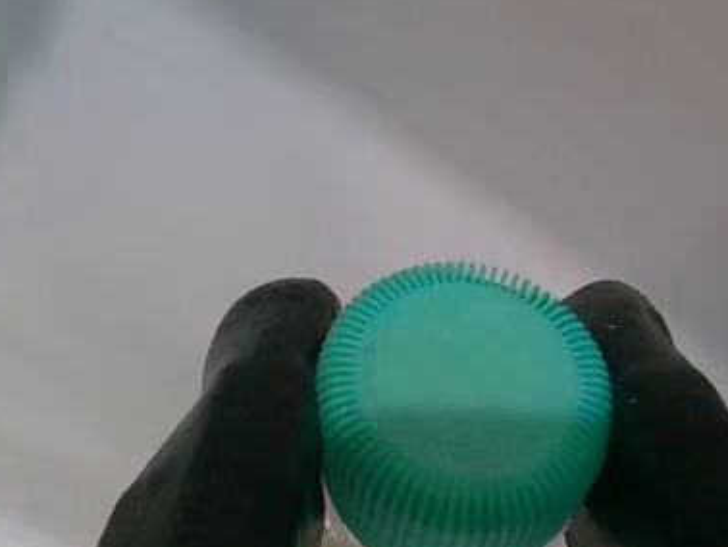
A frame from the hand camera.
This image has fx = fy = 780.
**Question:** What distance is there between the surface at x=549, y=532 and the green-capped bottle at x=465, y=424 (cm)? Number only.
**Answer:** 1.4

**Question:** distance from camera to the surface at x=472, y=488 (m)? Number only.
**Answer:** 0.072

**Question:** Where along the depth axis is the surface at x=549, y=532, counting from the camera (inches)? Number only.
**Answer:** 3.0

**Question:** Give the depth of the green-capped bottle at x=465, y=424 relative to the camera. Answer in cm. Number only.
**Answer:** 7.5

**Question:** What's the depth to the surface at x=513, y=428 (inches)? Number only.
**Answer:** 2.9

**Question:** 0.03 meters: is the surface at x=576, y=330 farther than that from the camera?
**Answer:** yes

